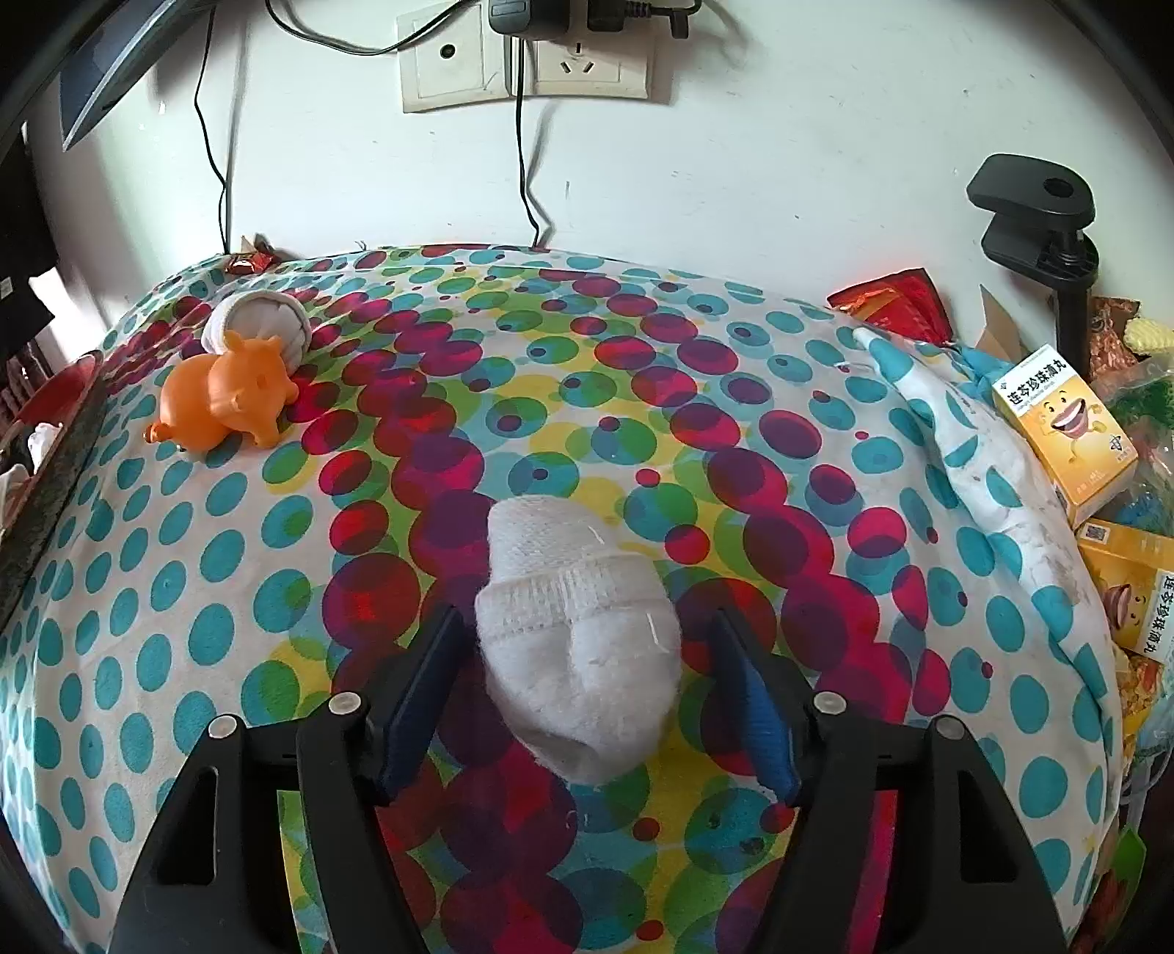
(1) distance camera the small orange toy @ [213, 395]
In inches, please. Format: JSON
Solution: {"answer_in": 5.6}
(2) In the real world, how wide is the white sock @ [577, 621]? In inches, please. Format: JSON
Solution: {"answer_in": 1.7}
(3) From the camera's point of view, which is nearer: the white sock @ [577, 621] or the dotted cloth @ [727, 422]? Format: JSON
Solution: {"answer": "white sock"}
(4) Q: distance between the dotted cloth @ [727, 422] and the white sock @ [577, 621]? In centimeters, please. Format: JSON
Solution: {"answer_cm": 12.0}
